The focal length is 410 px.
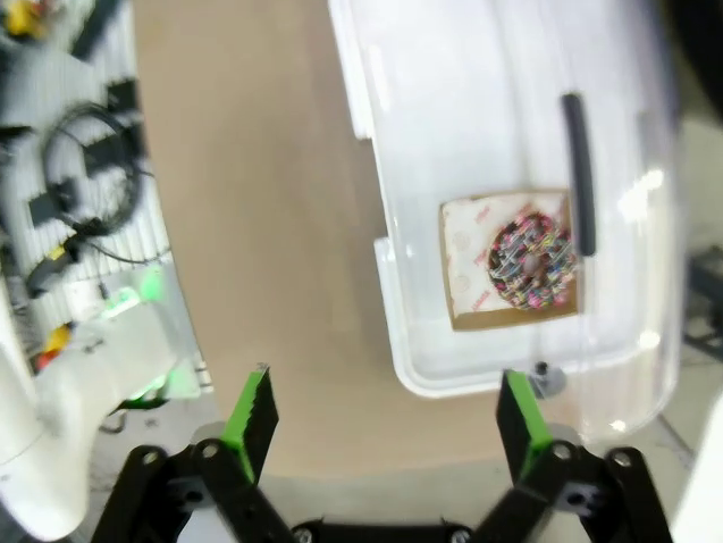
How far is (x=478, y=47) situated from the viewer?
361 millimetres

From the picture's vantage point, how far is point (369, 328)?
0.453 meters

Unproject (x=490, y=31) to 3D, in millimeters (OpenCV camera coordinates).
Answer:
(130, -244, 355)

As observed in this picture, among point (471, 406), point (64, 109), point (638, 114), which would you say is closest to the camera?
point (638, 114)

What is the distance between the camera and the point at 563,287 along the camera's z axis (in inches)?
14.95

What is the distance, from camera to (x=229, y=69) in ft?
1.301

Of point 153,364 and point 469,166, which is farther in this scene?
point 153,364

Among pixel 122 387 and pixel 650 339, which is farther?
pixel 122 387

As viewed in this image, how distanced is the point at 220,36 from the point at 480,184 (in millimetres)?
325

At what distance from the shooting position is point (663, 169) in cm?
35.8

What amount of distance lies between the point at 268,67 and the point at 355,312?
0.283 m

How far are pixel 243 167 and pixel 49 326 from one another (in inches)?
24.91

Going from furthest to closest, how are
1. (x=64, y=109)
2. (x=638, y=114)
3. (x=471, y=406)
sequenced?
(x=64, y=109), (x=471, y=406), (x=638, y=114)

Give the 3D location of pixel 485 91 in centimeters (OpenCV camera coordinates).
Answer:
(12.3, -18.0, 37.2)

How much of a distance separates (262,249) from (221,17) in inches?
10.63

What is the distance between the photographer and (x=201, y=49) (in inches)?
15.45

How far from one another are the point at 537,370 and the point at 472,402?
3.38 inches

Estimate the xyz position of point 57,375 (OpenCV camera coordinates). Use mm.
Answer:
(-400, 134, 425)

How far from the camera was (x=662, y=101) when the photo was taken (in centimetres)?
33.8

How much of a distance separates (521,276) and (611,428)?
0.892ft

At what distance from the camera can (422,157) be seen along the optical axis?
1.301 feet

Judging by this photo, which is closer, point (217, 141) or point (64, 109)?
point (217, 141)

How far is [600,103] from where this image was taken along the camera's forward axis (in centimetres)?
36.0
